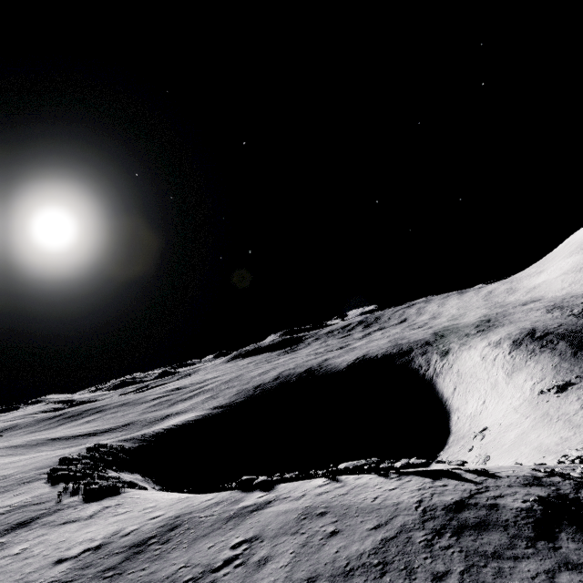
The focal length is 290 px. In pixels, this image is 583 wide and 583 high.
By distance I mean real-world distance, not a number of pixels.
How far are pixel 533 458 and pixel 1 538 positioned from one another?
51312 mm

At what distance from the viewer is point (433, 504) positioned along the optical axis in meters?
13.0

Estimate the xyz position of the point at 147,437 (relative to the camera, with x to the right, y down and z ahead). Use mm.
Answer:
(-31793, 32194, 64188)

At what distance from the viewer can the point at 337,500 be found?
14.8 metres

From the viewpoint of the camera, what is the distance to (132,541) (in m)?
15.5

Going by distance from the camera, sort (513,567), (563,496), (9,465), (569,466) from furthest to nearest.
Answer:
(9,465)
(569,466)
(563,496)
(513,567)

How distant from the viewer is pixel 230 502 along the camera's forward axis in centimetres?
1761

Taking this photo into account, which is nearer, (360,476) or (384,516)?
(384,516)

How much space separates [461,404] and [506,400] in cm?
1100

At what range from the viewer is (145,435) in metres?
65.1

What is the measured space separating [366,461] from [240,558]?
9.96 m

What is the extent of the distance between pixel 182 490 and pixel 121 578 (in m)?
41.9

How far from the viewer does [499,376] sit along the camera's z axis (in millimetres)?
61000

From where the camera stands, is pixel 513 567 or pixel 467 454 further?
pixel 467 454

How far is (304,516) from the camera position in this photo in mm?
13922

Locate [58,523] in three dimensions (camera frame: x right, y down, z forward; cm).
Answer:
(-1637, 1630, 2050)

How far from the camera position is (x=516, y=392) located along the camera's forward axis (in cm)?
5481

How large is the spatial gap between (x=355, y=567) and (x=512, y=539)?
5818mm

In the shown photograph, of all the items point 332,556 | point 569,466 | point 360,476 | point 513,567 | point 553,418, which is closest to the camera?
point 513,567

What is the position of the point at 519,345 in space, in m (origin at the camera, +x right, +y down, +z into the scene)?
(50.00, 11.88, 63.88)

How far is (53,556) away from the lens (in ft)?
53.0

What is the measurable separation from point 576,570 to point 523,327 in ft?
279
